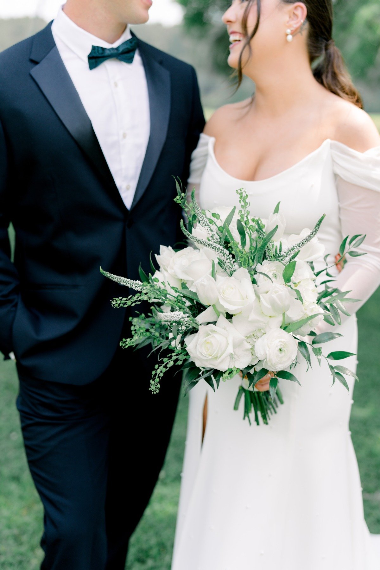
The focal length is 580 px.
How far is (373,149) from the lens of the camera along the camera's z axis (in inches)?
91.4

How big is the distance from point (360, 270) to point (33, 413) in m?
1.52

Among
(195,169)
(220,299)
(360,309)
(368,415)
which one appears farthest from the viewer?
(360,309)

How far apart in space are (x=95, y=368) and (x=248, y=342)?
2.86ft

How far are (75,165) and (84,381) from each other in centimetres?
90

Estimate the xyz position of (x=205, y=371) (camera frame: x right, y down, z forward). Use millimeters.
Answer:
(53, 296, 1983)

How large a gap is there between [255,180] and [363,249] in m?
0.54

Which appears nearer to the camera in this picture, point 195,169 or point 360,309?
point 195,169

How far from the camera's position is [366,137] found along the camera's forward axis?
234 cm

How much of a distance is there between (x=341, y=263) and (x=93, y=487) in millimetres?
1429

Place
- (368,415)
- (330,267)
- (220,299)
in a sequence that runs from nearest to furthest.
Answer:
1. (220,299)
2. (330,267)
3. (368,415)

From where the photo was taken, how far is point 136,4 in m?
2.38

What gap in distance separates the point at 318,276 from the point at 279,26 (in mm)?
1040

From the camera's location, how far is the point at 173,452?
4.24m

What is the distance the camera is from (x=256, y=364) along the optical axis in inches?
75.9

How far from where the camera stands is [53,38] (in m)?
2.41

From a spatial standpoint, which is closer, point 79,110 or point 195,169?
point 79,110

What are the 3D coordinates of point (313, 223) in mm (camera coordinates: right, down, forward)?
(514, -257, 2410)

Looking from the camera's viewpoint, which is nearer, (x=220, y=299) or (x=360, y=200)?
(x=220, y=299)

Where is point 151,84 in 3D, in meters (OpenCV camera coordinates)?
(-0.17, -0.89, 2.57)

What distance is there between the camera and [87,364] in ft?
8.16

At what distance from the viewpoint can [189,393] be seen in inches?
118

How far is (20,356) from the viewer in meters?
2.47
